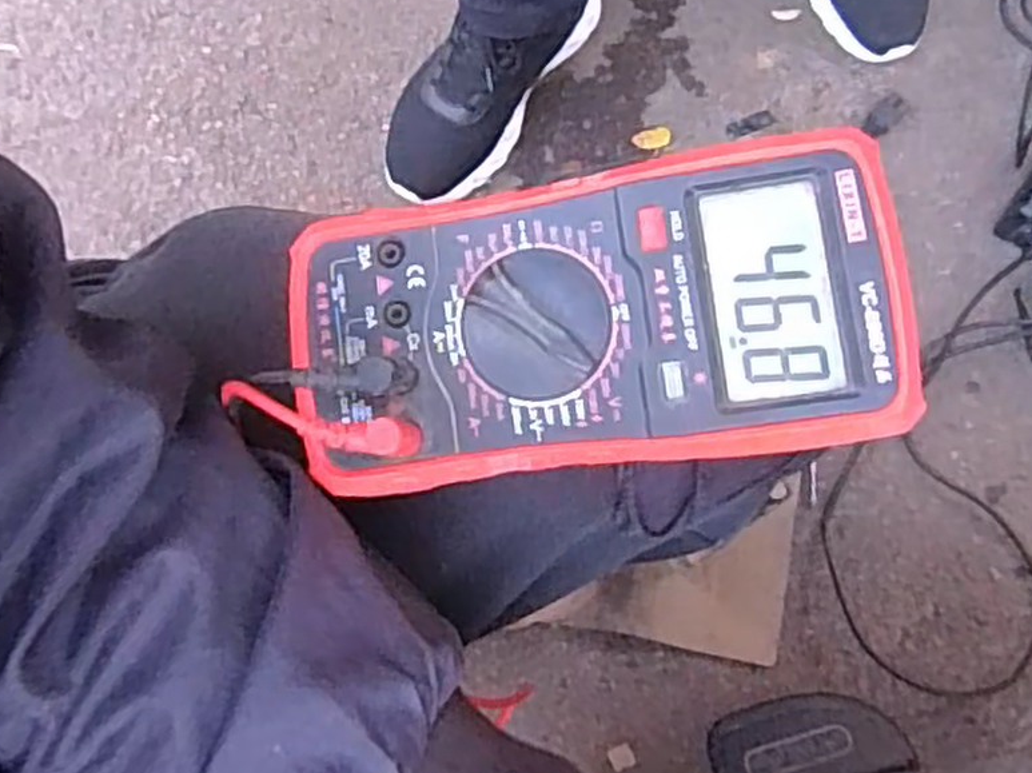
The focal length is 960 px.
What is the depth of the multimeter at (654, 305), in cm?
28.5
